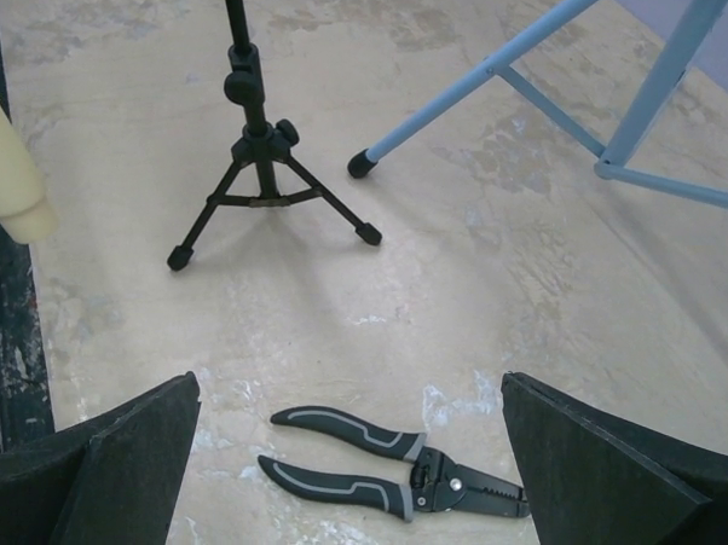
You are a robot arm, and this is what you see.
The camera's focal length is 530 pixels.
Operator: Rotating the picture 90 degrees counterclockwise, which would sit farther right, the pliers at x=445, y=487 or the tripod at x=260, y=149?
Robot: the pliers
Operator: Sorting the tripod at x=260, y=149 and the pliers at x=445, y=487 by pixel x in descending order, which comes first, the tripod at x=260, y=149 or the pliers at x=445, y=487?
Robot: the pliers
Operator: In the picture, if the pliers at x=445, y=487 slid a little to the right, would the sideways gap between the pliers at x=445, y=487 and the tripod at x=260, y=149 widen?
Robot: yes
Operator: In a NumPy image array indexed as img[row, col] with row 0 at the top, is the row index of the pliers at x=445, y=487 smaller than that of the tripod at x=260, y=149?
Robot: no
